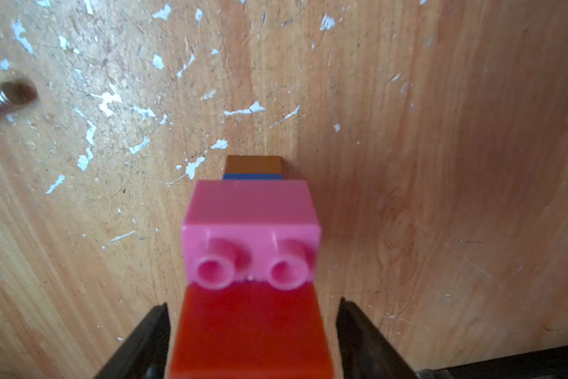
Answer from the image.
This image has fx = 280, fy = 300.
Work out how much the end effector should move sideways and vertically to point at the pink brick located at [252, 230]. Give it in centimetres. Needs 0.1 cm left and 4.5 cm up to point at the pink brick located at [252, 230].
